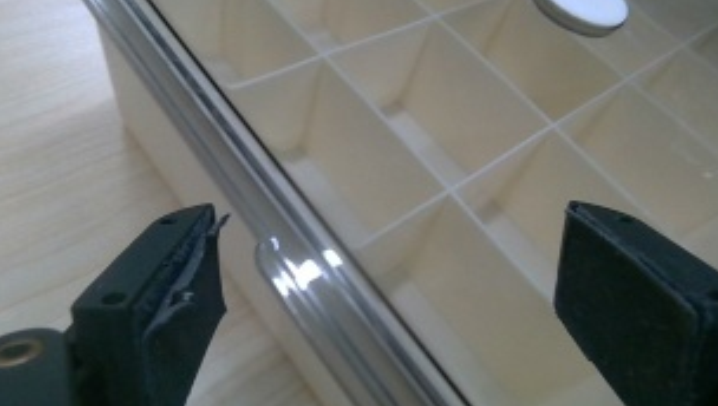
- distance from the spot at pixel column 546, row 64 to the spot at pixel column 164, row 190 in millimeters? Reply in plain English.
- A straight line from the spot at pixel column 546, row 64 to the spot at pixel column 164, row 190 would be 175 mm long.
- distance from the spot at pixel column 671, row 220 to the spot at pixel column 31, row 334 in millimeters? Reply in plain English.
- A straight line from the spot at pixel column 671, row 220 to the spot at pixel column 31, row 334 would be 233 mm long.
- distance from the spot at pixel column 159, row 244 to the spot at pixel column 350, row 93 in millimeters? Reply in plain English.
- A straight line from the spot at pixel column 159, row 244 to the spot at pixel column 350, row 93 would be 103 mm long.
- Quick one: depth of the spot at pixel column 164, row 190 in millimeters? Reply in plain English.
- The camera's distance to the spot at pixel column 164, row 190 comes out to 186 mm.
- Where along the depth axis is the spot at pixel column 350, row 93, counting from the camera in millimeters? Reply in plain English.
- The distance from the camera to the spot at pixel column 350, row 93 is 170 mm.
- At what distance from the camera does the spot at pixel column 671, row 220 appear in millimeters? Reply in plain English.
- Seen from the camera, the spot at pixel column 671, row 220 lies at a depth of 220 mm.
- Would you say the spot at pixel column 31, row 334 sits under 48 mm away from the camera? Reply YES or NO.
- NO.
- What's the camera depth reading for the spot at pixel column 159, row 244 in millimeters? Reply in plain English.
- The range from the camera to the spot at pixel column 159, row 244 is 81 mm.
